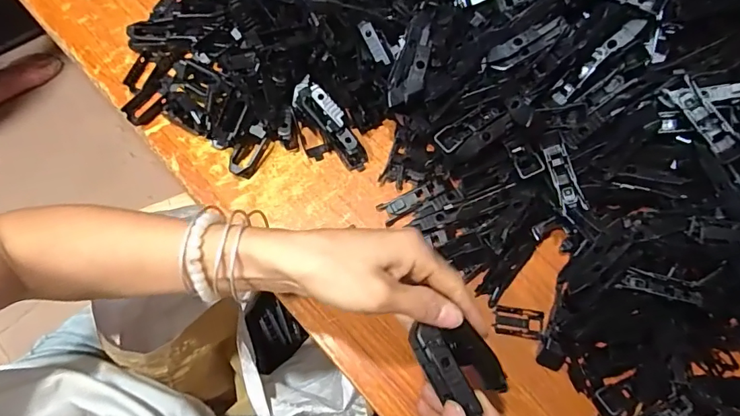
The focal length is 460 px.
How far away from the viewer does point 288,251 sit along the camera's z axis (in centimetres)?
26.5

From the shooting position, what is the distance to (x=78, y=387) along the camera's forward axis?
32.6 cm

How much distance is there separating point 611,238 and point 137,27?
1.560 feet

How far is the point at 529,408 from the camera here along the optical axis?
353 mm

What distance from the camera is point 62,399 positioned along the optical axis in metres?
0.317

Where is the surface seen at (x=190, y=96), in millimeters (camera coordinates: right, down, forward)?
(-168, -104, 433)

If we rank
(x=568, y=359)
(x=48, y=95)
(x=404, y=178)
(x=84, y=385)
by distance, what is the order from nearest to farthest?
1. (x=84, y=385)
2. (x=568, y=359)
3. (x=404, y=178)
4. (x=48, y=95)

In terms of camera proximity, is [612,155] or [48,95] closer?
[612,155]

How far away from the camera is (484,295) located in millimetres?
384

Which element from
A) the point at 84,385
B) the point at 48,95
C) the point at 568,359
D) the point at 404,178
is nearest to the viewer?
the point at 84,385

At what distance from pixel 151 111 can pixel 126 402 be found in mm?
256

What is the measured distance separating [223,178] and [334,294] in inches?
8.36

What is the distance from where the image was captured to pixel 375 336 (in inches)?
14.62

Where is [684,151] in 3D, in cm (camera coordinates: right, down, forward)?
(23.3, -4.2, 34.3)

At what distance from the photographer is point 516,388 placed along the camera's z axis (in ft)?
1.175

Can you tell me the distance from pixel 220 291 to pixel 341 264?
9.2 cm

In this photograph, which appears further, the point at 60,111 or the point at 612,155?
the point at 60,111

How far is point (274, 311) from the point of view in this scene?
64.8 centimetres

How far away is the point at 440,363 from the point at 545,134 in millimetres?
211

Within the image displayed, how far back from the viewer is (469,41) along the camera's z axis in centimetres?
39.6

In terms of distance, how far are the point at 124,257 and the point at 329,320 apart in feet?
0.527

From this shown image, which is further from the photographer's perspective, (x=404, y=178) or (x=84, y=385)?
(x=404, y=178)

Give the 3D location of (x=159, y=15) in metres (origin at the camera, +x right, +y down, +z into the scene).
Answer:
(-0.210, -0.192, 0.459)
